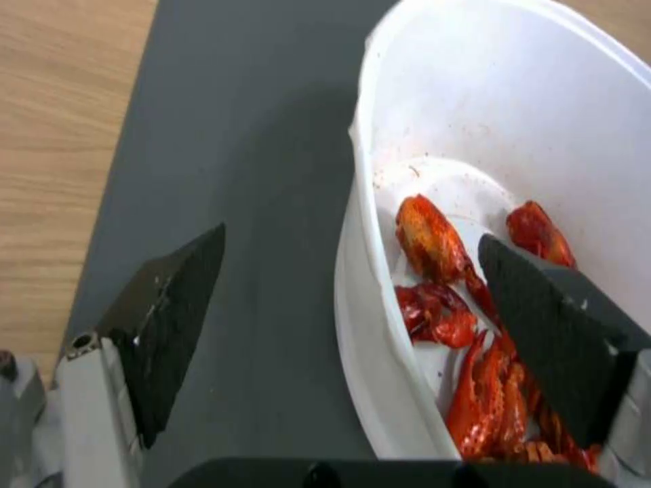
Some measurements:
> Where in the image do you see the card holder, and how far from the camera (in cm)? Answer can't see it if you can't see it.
can't see it
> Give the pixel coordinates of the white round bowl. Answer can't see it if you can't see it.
column 488, row 123
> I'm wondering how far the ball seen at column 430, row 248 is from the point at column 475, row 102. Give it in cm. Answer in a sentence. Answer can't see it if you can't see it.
can't see it
